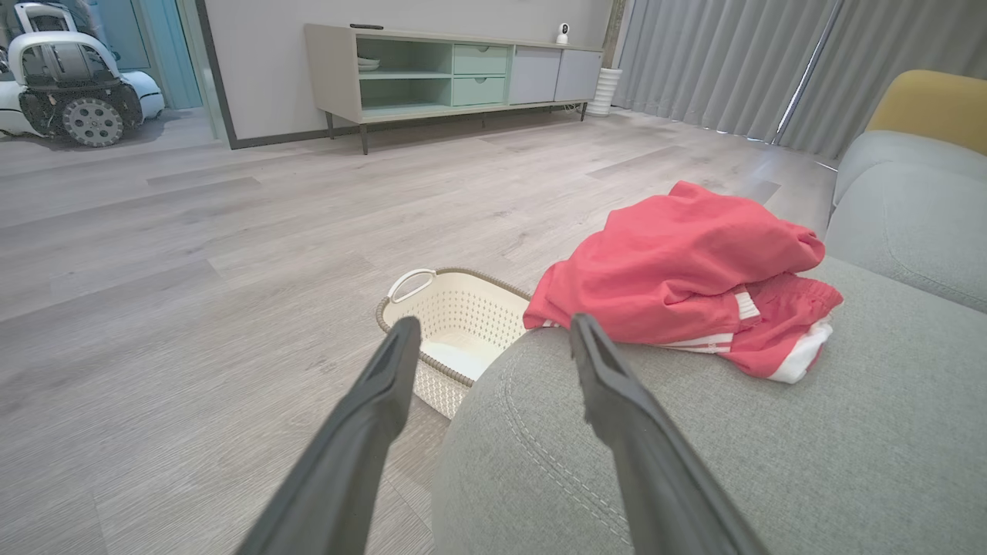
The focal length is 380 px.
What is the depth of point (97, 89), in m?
1.562
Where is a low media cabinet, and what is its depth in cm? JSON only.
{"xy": [446, 69], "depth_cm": 189.0}
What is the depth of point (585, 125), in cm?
282.2
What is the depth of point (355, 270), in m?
0.981
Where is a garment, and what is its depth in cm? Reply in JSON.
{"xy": [679, 269], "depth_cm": 26.5}
